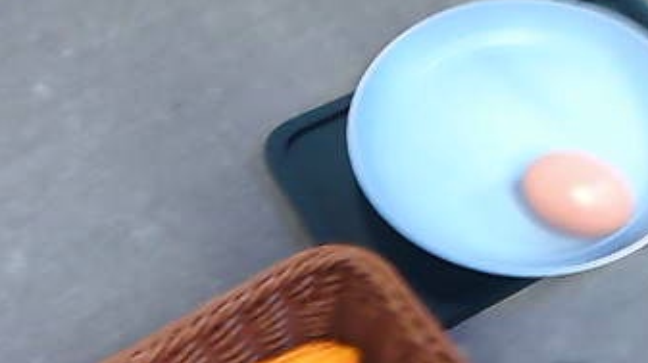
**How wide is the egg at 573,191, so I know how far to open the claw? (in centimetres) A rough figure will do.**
About 4 cm.

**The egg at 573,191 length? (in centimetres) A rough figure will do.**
About 6 cm.

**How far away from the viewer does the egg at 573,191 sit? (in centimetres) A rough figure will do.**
About 47 cm.

